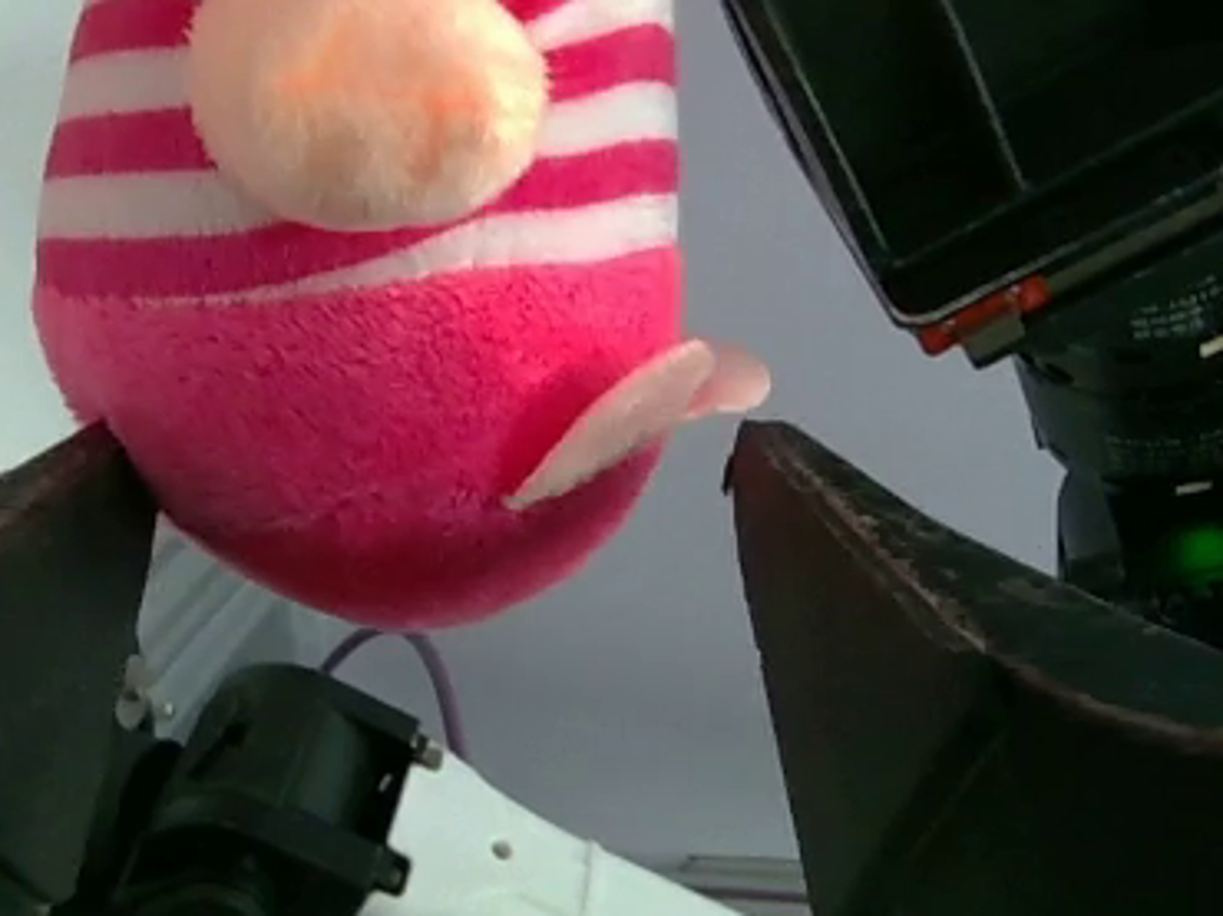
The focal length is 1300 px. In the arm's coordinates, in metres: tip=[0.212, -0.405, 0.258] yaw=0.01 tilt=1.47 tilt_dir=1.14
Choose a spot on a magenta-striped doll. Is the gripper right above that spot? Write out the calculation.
Magenta-striped doll: pixel (361, 266)
Where the gripper would land: left of the image
Error right in the image ≈ -0.038 m (measured parallel to the ground, though from here the point appears right of the landing spot)
Error up in the image ≈ 0.011 m
Image right, in the arm's axes = (cos(yaw), sin(yaw)) = (cos(0.01), sin(0.01)) = (1.000, 0.010)
Image up, in the arm's axes = (-sin(yaw), cos(yaw)) = (-0.010, 1.000)
Move = error right × image right + error up × image up = -0.038 × (1.000, 0.010) + 0.011 × (-0.010, 1.000) = (-0.038, 0.011) m
New position = tip + move = (0.212, -0.405) + (-0.038, 0.011) = (0.174, -0.394) m
Length of the move = √((-0.038)² + 0.011²) = 0.040 m
Lined up (within 0.02 m)? 0.040 ≥ 0.02, so no
